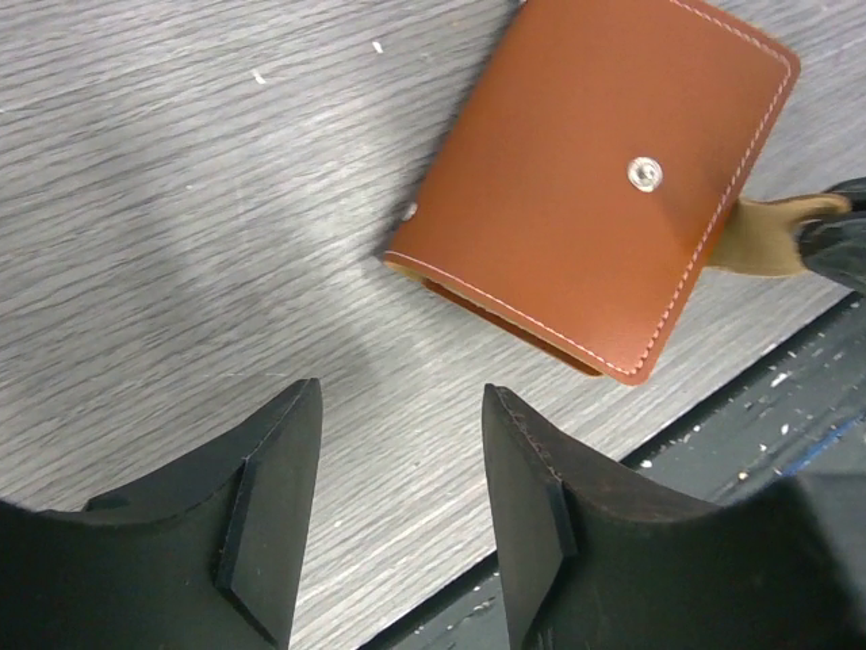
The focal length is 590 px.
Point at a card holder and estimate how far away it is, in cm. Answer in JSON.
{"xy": [594, 161], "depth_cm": 15.6}
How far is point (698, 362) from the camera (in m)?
0.247
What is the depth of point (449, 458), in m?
0.198
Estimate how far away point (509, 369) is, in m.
0.202
